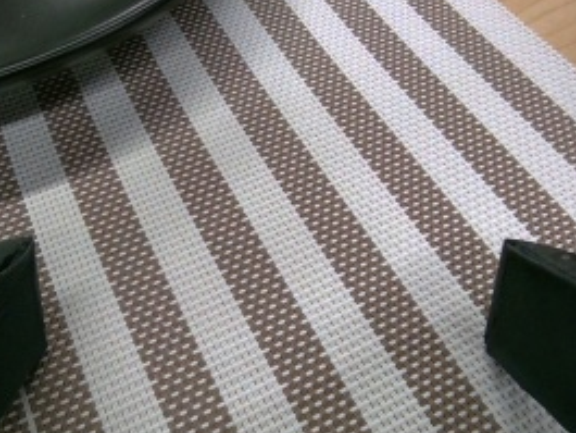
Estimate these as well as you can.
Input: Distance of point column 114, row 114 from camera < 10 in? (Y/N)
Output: Y
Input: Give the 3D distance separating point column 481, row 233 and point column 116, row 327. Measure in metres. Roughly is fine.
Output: 0.08 m
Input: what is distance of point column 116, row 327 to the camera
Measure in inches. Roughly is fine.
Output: 4 in
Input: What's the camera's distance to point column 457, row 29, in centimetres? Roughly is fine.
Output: 15 cm
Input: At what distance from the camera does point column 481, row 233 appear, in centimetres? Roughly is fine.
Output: 12 cm
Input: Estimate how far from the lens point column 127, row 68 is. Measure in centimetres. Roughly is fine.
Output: 13 cm
